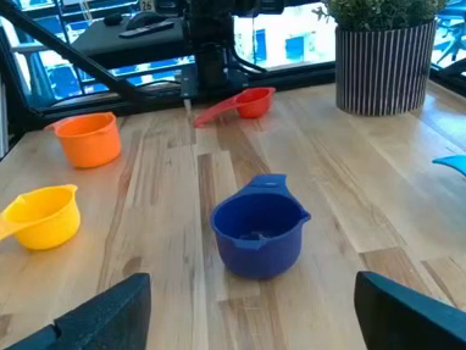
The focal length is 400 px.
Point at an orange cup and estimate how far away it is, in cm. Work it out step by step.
Pixel: (88, 135)
Endpoints: (62, 146), (119, 133)
Apparent size = √((119 − 62)² + (146 − 133)²) = 58 px
True size ≈ 8.0 cm
Depth = focal length × true size ÷ apparent size = 400 × 8.0 ÷ 58 = 55.2 cm
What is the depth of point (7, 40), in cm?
66.5
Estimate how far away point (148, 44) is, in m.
1.038
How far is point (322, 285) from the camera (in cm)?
31.5
